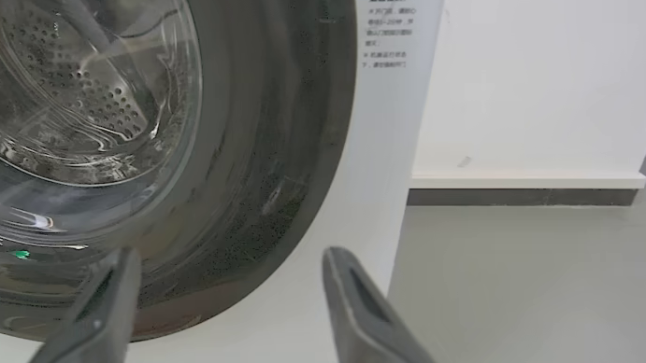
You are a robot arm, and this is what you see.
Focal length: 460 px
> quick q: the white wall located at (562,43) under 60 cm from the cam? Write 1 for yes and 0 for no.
0
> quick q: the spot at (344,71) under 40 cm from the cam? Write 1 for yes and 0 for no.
1
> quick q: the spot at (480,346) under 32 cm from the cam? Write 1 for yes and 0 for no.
0
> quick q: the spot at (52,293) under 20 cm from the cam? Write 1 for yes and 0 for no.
0
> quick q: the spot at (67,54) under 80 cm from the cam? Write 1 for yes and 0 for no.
1
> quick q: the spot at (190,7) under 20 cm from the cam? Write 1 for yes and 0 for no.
0
